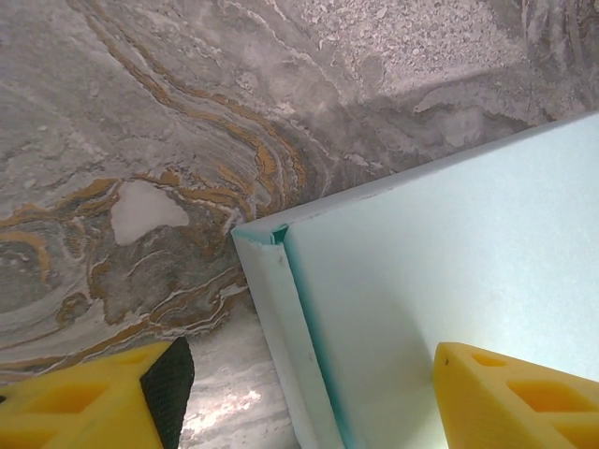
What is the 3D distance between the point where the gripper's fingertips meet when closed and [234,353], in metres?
0.040

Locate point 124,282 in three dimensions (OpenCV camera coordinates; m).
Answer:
(-0.054, 0.017, 0.109)

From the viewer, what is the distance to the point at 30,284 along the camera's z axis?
100 mm

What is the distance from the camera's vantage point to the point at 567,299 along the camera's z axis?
0.113 metres

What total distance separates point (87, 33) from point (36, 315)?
8.1 centimetres

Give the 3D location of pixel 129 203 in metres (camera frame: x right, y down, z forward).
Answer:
(-0.052, -0.006, 0.109)

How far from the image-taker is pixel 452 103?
158mm

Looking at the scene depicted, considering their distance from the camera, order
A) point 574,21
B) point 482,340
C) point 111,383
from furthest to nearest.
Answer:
point 574,21 → point 482,340 → point 111,383

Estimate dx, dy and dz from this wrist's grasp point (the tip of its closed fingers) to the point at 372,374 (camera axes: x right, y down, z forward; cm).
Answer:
(1.5, 0.1, -0.4)

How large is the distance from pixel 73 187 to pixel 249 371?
3.14 inches

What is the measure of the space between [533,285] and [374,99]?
85 mm

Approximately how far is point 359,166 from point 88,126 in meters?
0.090

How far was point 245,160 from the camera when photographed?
122 mm

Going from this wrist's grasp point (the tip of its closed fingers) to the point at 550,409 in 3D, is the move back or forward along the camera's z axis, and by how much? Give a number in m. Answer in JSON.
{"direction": "back", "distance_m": 0.024}

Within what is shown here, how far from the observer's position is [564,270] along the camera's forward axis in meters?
0.113

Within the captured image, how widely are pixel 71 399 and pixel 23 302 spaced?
44 millimetres

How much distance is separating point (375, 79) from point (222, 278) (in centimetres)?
9.4

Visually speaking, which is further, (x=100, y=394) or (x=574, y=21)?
(x=574, y=21)

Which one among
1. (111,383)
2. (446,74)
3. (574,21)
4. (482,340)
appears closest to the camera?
(111,383)

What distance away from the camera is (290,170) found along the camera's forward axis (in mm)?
129

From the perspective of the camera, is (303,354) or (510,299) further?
(510,299)

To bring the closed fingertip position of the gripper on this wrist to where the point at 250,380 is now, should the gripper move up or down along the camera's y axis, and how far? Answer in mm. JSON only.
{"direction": "down", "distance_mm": 18}

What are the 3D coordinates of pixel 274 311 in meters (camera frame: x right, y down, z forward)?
(-0.007, 0.021, 0.087)

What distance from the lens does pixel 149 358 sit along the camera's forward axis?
0.079 m

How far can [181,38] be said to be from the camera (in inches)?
4.45

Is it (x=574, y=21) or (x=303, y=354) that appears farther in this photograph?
(x=574, y=21)

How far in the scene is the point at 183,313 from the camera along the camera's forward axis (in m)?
0.116
